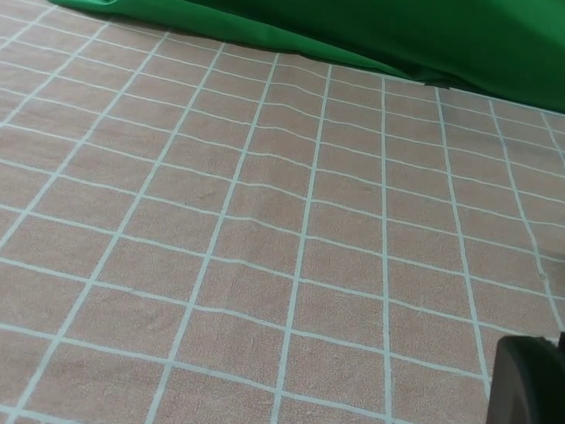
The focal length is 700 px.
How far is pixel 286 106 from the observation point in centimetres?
51.2

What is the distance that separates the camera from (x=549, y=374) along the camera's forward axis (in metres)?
0.101

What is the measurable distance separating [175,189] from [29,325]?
0.416ft

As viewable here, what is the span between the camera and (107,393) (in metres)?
0.278

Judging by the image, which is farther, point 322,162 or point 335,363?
point 322,162

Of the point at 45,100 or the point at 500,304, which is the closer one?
the point at 500,304

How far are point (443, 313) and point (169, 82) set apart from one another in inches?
10.45

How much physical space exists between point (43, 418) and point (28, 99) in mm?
252

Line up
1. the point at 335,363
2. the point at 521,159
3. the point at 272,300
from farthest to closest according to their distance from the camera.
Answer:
the point at 521,159 → the point at 272,300 → the point at 335,363

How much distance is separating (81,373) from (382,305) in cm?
14.9

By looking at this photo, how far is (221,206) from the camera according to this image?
39.6 cm

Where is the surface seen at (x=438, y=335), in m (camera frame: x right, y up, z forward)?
(0.076, -0.060, 0.341)

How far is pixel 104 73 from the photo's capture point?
50.2cm

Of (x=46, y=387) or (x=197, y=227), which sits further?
(x=197, y=227)

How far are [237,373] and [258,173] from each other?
0.161 m

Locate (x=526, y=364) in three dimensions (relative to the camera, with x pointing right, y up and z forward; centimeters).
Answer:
(3.6, -2.3, 10.4)

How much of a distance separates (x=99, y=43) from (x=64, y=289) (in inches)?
10.90

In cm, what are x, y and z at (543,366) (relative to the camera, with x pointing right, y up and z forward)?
(3.8, -2.3, 10.3)

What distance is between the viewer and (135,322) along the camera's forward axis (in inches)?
12.26

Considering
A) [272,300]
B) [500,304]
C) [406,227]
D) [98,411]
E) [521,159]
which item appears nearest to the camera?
[98,411]

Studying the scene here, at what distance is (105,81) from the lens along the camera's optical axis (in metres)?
0.491

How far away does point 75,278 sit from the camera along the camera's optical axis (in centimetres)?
32.7

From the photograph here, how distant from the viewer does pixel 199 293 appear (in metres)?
0.334
